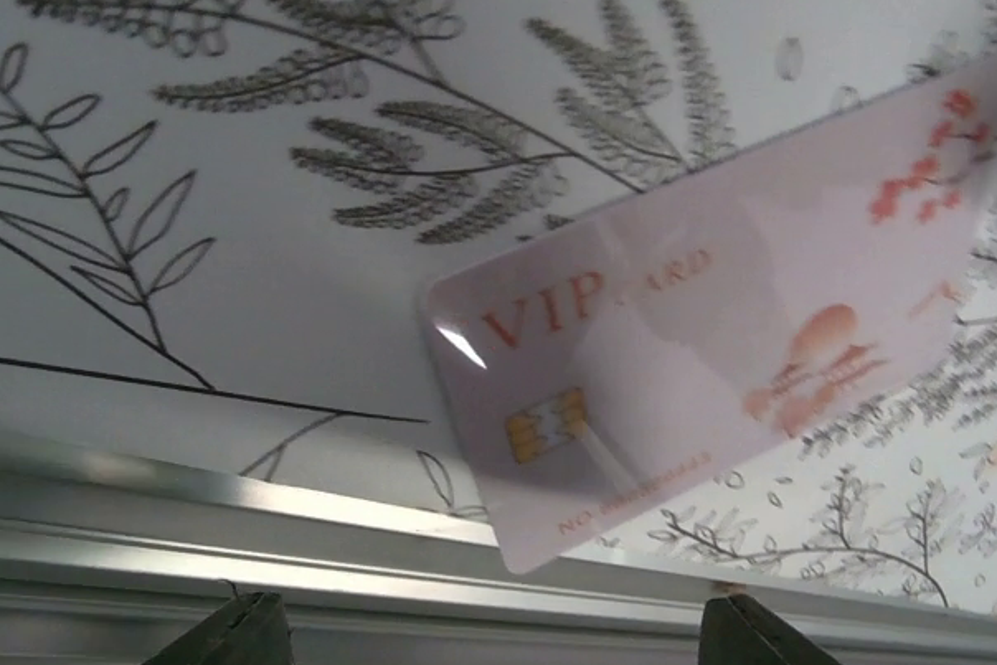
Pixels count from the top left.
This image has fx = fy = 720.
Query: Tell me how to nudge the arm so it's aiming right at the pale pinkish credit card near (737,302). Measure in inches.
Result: 1.3 right, then 1.5 up
